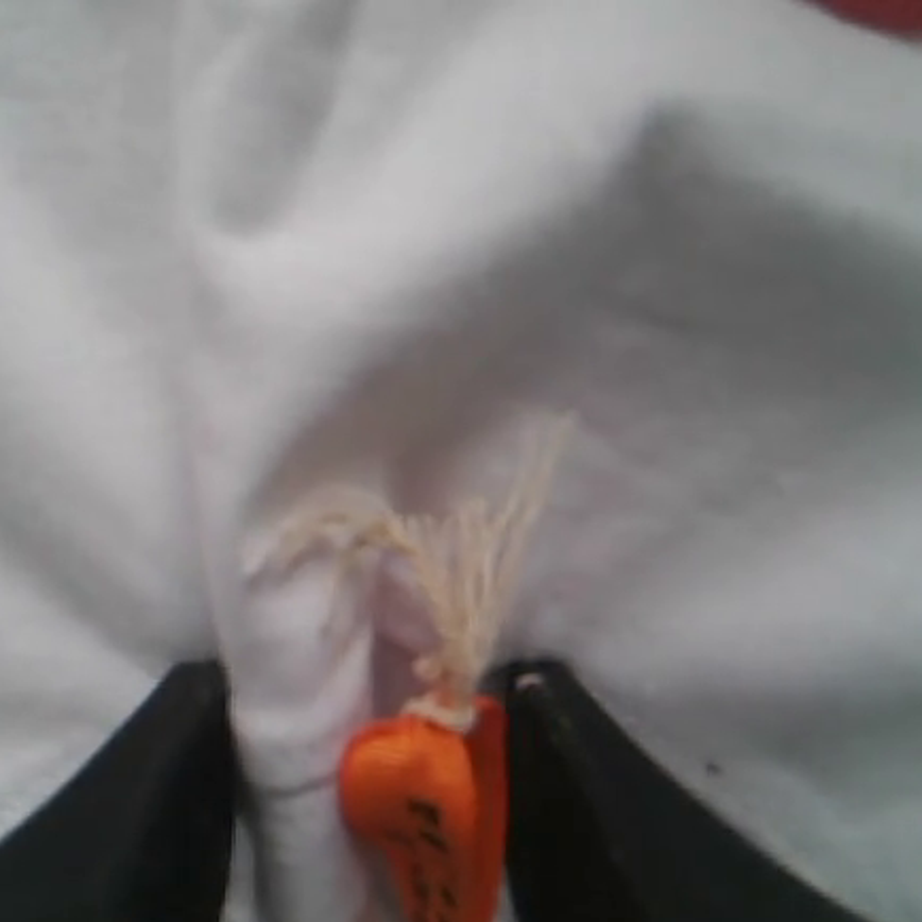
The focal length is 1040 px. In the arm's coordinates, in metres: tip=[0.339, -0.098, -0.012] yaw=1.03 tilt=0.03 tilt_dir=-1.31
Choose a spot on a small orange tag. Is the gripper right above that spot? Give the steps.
Small orange tag: pixel (421, 838)
Going straight down, the gripper lands at: (380, 742)
Gap right in the picture ~ 0.004 m
Gap up in the picture ~ 0.000 m
Picture right, in the arm's axes = (cos(yaw), sin(yaw)) = (cos(1.03), sin(1.03)) = (0.515, 0.857)
Picture up, in the arm's axes = (-sin(yaw), cos(yaw)) = (-0.857, 0.515)
Move = gap right * picture right + gap up * picture up = 0.004 * (0.515, 0.857) + 0.000 * (-0.857, 0.515) = (0.002, 0.003) m
Target = tip + move = (0.339, -0.098) + (0.002, 0.003) = (0.341, -0.095) m
Length of the move = sqrt(0.002**2 + 0.003**2) = 0.004 m
Lined up (within 0.02 m)? 0.004 < 0.02, so yes
